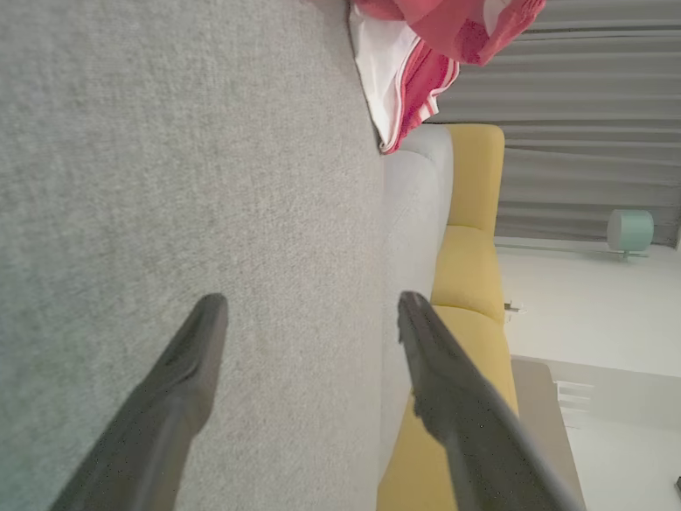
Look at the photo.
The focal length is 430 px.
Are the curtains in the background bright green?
No, they're grey.
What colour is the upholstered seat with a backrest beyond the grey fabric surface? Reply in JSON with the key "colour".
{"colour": "yellow"}
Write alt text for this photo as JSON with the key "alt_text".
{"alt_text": "Sideways view past two dark gripper fingers over a grey fabric surface, with cloth at the top and seating and curtains behind"}
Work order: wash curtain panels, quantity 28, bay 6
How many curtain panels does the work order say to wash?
28 panels
The point located at (423, 9) to point (296, 130), how far in meters? Roughly is fine.
0.1 metres.
What's the camera depth reading for point (565, 89) in meters? Roughly is fine.
3.3 metres.
